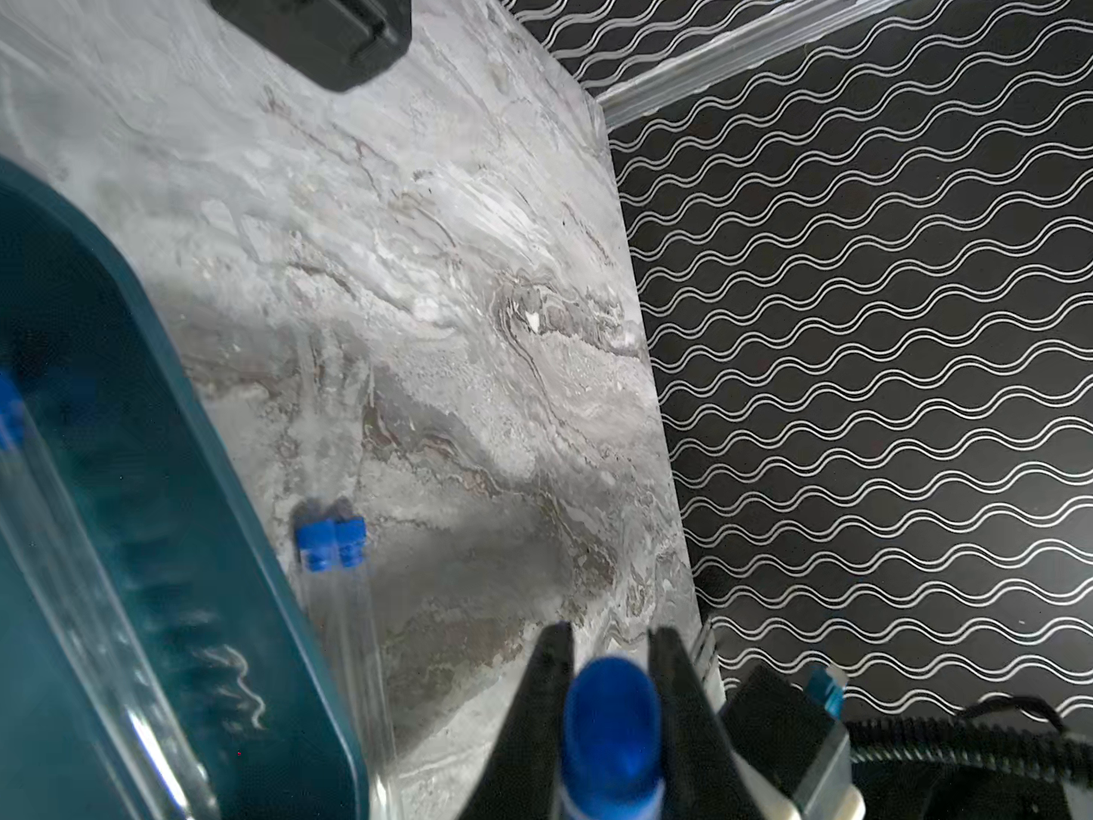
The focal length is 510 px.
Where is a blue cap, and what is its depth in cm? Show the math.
Location: (609, 715)
Endpoints: (563, 740), (660, 740)
Size in pixels = 660 - 563 = 97 px
True size ~ 1.3 cm
Distance from the camera = focal length * true size / size in pixels = 510 * 1.3 / 97 = 6.8 cm
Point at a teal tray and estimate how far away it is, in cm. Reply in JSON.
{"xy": [277, 747], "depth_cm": 17.4}
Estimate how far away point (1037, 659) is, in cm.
57.7
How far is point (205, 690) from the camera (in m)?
0.174
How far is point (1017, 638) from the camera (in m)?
0.584
